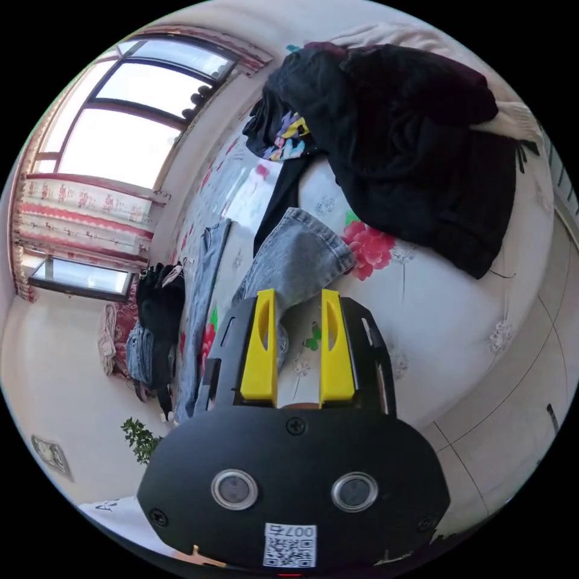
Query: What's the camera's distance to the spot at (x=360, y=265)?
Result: 0.192 meters
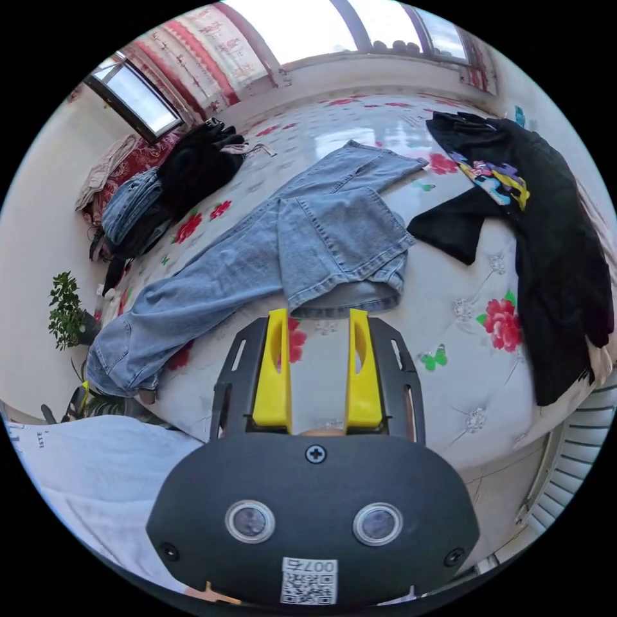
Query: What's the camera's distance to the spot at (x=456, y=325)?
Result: 0.187 meters
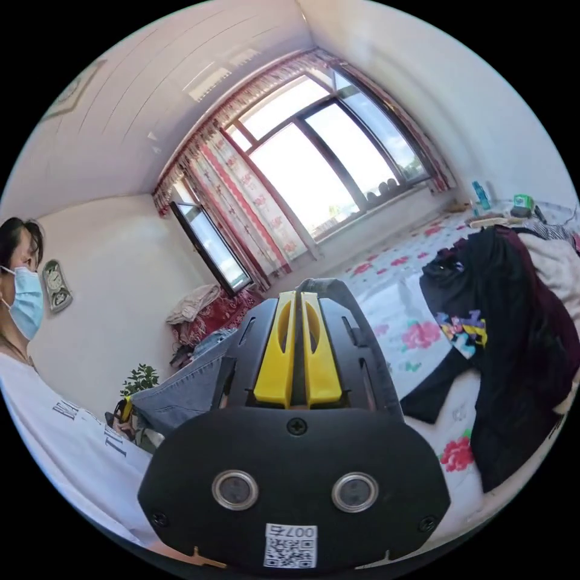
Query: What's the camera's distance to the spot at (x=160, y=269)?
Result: 1.667 meters
